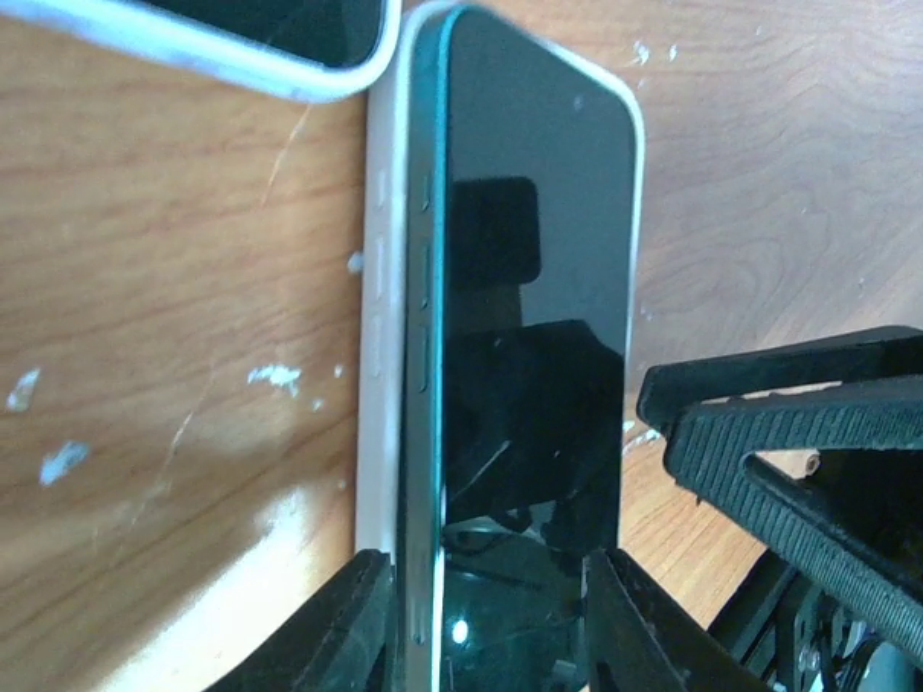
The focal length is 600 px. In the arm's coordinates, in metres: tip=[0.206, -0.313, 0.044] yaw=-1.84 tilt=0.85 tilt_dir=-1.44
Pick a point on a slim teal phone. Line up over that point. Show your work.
Slim teal phone: pixel (527, 136)
Going straight down, the gripper lands at: (433, 558)
Offset right in the image ≈ 0.027 m
Offset up in the image ≈ 0.076 m
Image right, in the arm's axes = (cos(yaw), sin(yaw)) = (cos(-1.84), sin(-1.84)) = (-0.266, -0.964)
Image up, in the arm's axes = (-sin(yaw), cos(yaw)) = (0.964, -0.266)
Move = offset right · image right + offset up · image up = 0.027 · (-0.266, -0.964) + 0.076 · (0.964, -0.266) = (0.066, -0.046) m
Target = tip + move = (0.206, -0.313) + (0.066, -0.046) = (0.272, -0.359) m
Length of the move = √(0.066² + (-0.046)²) = 0.080 m
Lined up before moving (within 0.02 m)? 0.080 ≥ 0.02, so no
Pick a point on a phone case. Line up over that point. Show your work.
Phone case: pixel (138, 29)
Going straight down, the gripper lands at: (433, 558)
Offset right in the image ≈ -0.039 m
Offset up in the image ≈ 0.078 m
Image right, in the arm's axes = (cos(yaw), sin(yaw)) = (cos(-1.84), sin(-1.84)) = (-0.266, -0.964)
Image up, in the arm's axes = (-sin(yaw), cos(yaw)) = (0.964, -0.266)
Move = offset right · image right + offset up · image up = -0.039 · (-0.266, -0.964) + 0.078 · (0.964, -0.266) = (0.086, 0.017) m
Target = tip + move = (0.206, -0.313) + (0.086, 0.017) = (0.292, -0.296) m
Length of the move = √(0.086² + 0.017²) = 0.088 m
Lined up before moving (within 0.02 m)? 0.088 ≥ 0.02, so no
